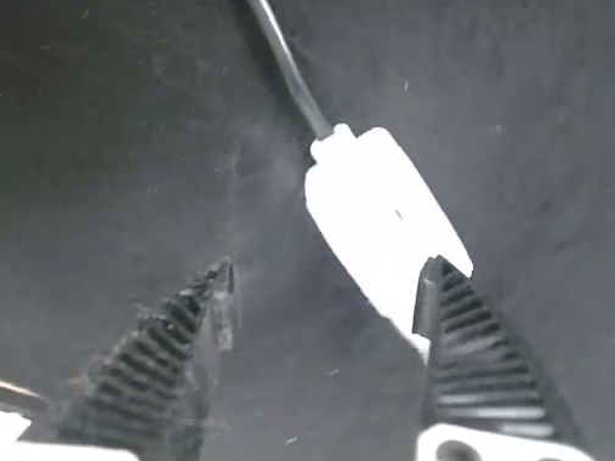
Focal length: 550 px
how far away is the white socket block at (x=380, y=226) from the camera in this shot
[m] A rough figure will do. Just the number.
0.16
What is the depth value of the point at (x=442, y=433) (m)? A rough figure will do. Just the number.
0.08
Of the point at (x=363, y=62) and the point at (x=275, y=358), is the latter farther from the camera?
Yes
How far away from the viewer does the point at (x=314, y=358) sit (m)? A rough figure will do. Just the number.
0.20
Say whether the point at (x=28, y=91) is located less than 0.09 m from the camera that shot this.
No
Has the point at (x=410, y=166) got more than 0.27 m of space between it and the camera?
No
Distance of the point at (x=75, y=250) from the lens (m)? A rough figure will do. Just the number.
0.17
